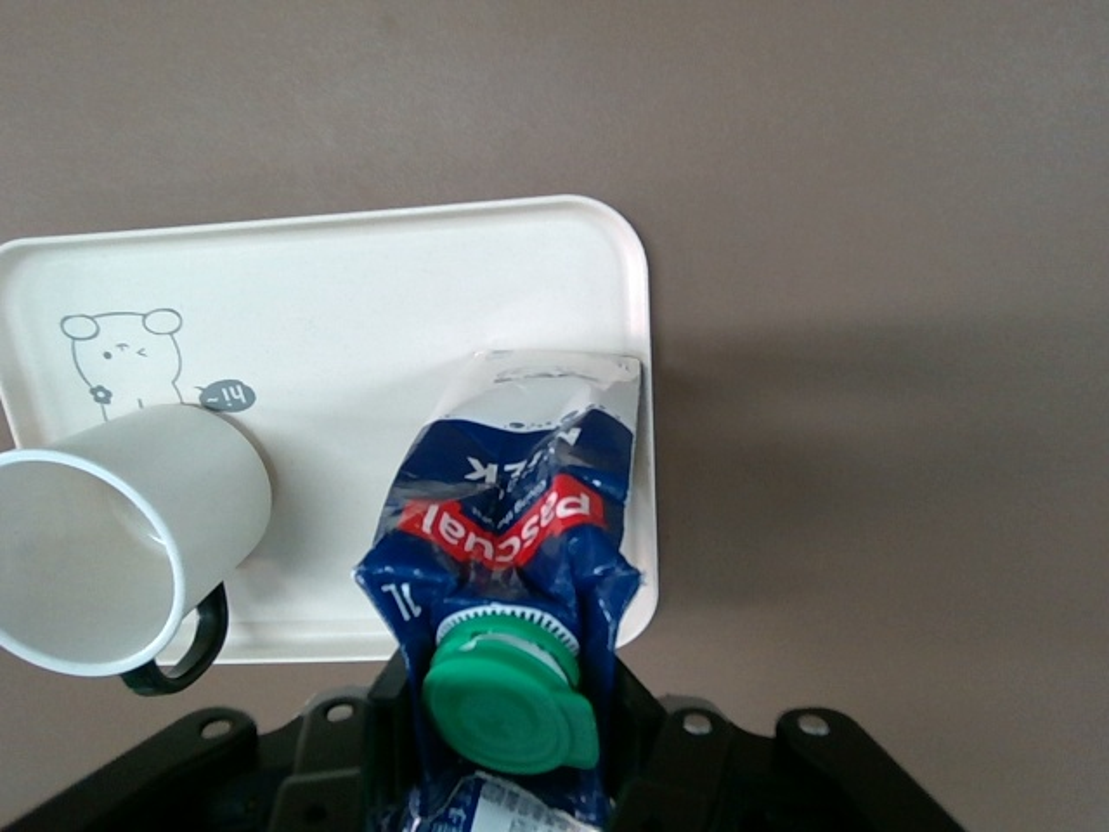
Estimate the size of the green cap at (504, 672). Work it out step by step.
Real span ~ 3.0 cm
Edges: (498, 615), (517, 773)
Span in pixels = sqrt((517 - 498)**2 + (773 - 615)**2) = 159 px
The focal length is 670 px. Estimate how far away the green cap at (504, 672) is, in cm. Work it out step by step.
Distance = focal length * real span / span in pixels = 670 * 3.0 / 159 = 12.6 cm
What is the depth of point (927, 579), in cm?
33.1
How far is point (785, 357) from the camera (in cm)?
30.5
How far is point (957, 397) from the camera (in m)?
0.306
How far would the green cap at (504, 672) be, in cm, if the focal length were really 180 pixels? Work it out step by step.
Distance = focal length * real span / span in pixels = 180 * 3.0 / 159 = 3.4 cm
